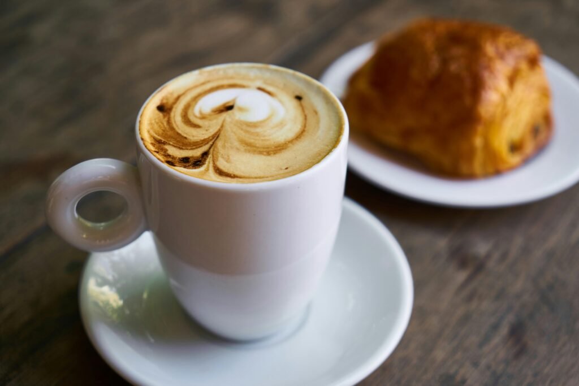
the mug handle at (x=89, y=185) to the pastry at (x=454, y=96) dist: 224mm
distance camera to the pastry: 474mm
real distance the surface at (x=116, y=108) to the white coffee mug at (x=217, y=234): 208mm
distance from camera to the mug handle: 327mm
